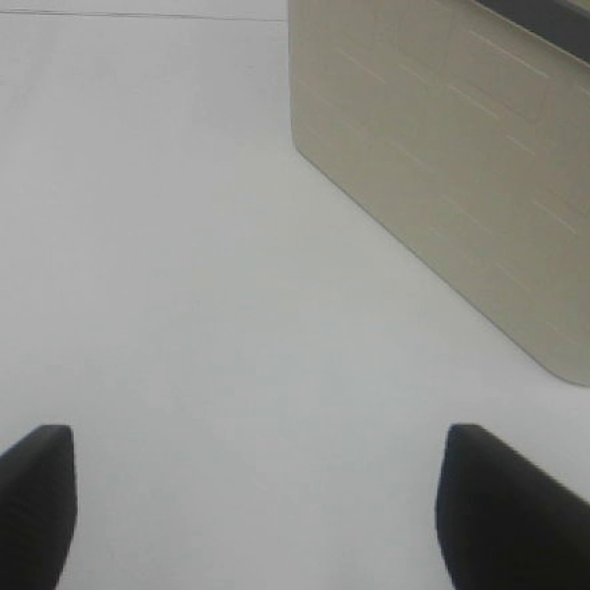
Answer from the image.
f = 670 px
Side offset from my fingertips to the beige basket located at (526, 170)?
Answer: 14.3 cm to the right
Which way, up or down in its own camera frame, should the end effector shift to point directly at the beige basket located at (526, 170)?
Answer: up
What forward distance along the gripper's axis separates the fingertips from the beige basket located at (526, 170)?
Answer: about 24.2 cm
